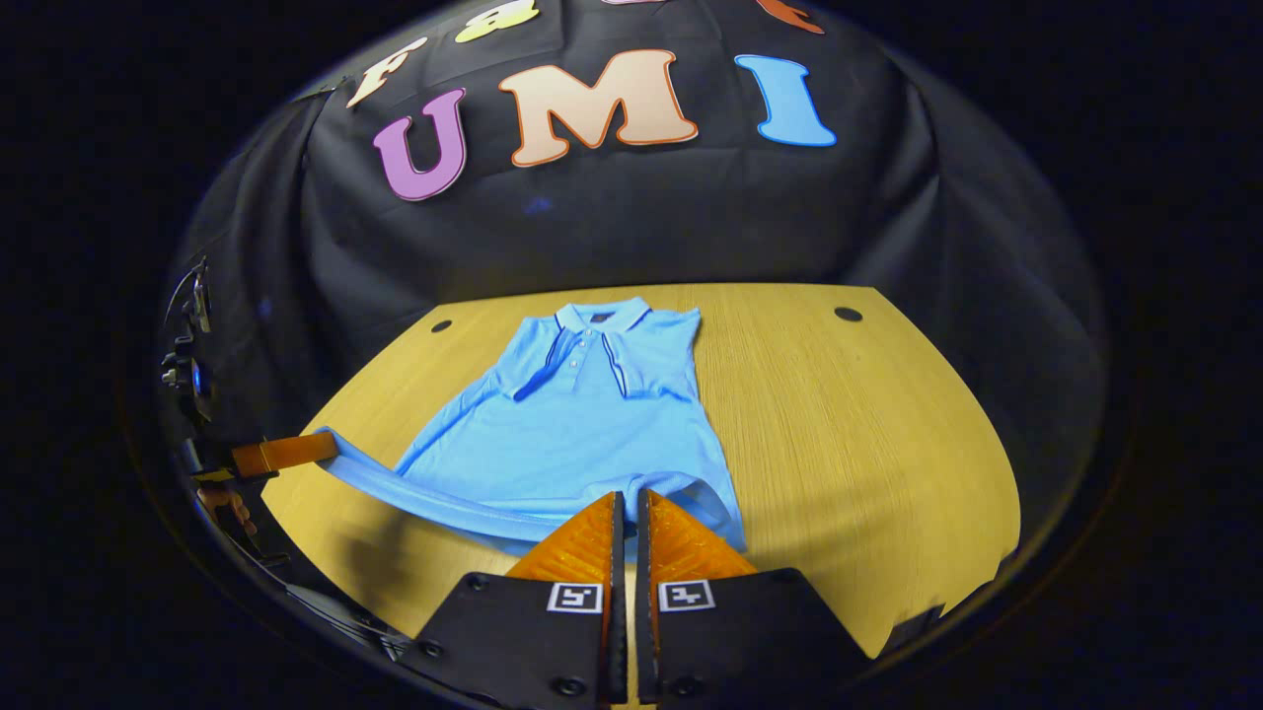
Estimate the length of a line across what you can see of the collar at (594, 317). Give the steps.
Physical size: about 15.9 cm
Edge pixels: (558, 321), (647, 312)
Size in the image = sqrt((647 - 558)^2 + (321 - 312)^2) = 89 px
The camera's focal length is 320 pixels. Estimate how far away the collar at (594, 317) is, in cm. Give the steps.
Distance from the camera = focal length * physical size / size in the image = 320 * 15.9 / 89 = 57.2 cm
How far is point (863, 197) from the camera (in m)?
0.45
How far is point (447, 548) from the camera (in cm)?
19.8
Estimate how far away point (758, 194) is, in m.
0.49
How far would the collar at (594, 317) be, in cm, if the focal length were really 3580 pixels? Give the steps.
Distance from the camera = focal length * physical size / size in the image = 3580 * 15.9 / 89 = 639.6 cm
